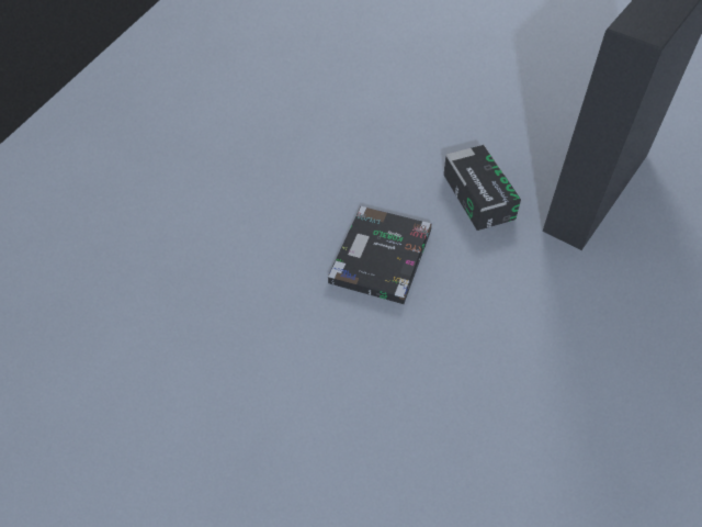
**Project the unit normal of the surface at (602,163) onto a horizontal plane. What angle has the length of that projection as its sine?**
90°

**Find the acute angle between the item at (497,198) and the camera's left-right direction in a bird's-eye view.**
71°

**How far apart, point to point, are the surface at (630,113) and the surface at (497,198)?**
0.105 metres

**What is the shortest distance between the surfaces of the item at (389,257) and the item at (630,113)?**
0.072 metres

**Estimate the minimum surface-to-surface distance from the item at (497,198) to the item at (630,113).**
0.019 metres

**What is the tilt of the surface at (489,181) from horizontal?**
0°

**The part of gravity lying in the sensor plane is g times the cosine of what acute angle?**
53°

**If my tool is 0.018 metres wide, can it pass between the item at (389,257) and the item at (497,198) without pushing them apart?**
yep

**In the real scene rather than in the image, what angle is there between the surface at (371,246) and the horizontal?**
0°

